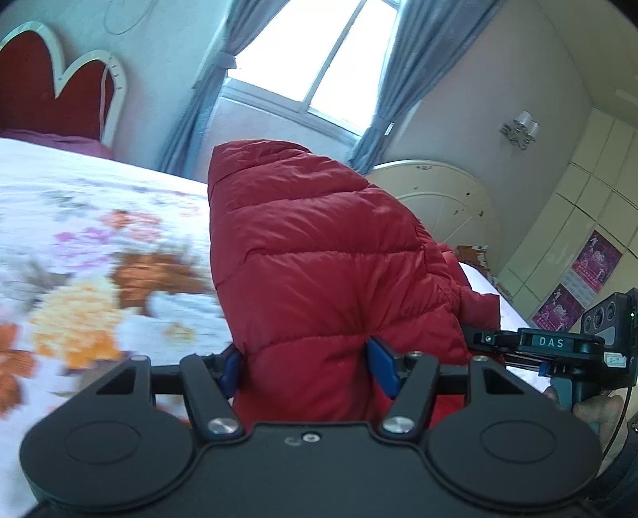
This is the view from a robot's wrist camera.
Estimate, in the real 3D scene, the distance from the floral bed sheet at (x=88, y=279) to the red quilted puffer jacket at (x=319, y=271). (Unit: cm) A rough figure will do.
Close to 30 cm.
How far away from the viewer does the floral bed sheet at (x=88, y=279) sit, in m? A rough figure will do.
Roughly 0.28 m from the viewpoint.
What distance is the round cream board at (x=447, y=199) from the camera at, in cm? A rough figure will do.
Looks like 195 cm.
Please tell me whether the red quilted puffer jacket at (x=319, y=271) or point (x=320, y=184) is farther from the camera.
Point (x=320, y=184), by depth.
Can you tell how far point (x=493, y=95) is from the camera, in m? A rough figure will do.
The depth is 1.51 m.
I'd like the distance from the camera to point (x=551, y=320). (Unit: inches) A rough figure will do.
Roughly 85 in from the viewpoint.
